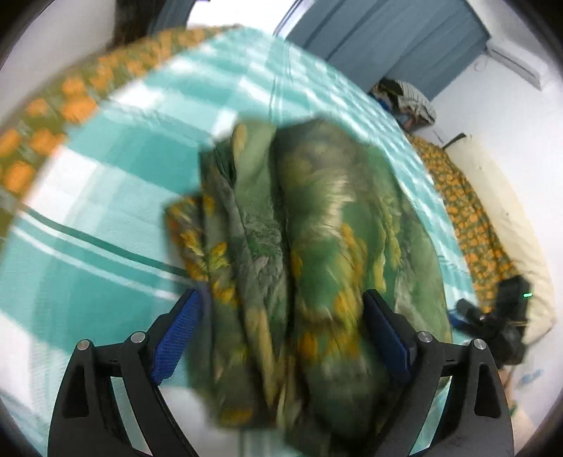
1. Estimate how far the teal-and-white checked bedspread at (105, 158) lies from the spot at (242, 109) in the physical scene. In m, please. A rough figure will do.
0.23 m
2. Can you tell if the teal-and-white checked bedspread at (105, 158) is more than 0.09 m away from the camera? Answer yes or no.
yes
3. What's the distance from my viewpoint to the spot at (242, 109) in m? A rough figure will do.
0.30 m
4. Is the spot at (377, 141) further back in the scene than the spot at (341, 214)? Answer yes or no.
yes
5. So how far away from us is the spot at (278, 94) in this picture in m? A rough figure will do.
0.41 m
6. What's the distance to the spot at (100, 269) from the camera position in m? A rough figure will do.
0.11 m
7. how about the spot at (245, 194), is it farther than 0.27 m from the camera
Answer yes or no.
no
